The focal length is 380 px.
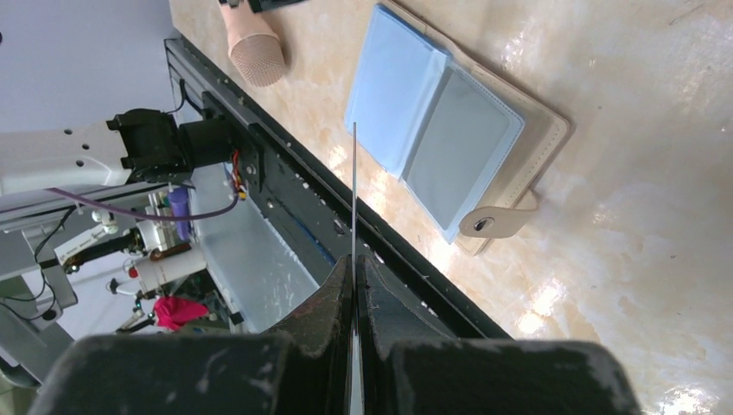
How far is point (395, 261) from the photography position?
324 millimetres

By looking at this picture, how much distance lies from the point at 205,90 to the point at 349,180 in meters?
0.370

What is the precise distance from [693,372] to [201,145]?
20.17 inches

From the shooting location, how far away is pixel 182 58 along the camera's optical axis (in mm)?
633

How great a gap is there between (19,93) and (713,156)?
2.820 ft

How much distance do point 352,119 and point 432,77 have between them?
0.087 meters

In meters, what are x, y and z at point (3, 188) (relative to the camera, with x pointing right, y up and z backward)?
(-0.349, 0.021, -0.354)

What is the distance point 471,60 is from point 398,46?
52mm

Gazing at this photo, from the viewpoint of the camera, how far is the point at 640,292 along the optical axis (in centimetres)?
17.1

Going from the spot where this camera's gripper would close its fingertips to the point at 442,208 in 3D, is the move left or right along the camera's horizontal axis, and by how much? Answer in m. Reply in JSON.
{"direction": "right", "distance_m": 0.052}

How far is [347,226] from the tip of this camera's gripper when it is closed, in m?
0.215

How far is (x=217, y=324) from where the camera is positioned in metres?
3.419

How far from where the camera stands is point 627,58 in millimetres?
148

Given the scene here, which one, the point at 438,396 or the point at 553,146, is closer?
the point at 438,396

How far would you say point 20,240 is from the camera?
0.711m

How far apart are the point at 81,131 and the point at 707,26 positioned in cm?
50.3

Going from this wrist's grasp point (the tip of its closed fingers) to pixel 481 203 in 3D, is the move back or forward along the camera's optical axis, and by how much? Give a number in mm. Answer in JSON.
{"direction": "forward", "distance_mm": 65}

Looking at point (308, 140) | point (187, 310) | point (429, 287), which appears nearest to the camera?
point (429, 287)

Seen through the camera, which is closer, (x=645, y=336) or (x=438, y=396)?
(x=438, y=396)

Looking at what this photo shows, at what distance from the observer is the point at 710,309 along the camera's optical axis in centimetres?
15.2

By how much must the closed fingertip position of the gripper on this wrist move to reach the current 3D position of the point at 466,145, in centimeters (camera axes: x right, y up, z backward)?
(5.9, 5.6, -5.9)

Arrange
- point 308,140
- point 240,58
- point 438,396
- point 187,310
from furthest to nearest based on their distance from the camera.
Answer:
point 187,310
point 308,140
point 240,58
point 438,396

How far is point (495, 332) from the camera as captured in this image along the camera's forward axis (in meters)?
0.256

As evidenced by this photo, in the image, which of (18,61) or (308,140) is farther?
(18,61)

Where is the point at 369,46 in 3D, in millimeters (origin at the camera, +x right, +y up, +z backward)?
(2, 110, -249)

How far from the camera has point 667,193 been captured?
15.1 cm

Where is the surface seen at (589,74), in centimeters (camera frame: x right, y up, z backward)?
(9.6, 5.9, -16.1)
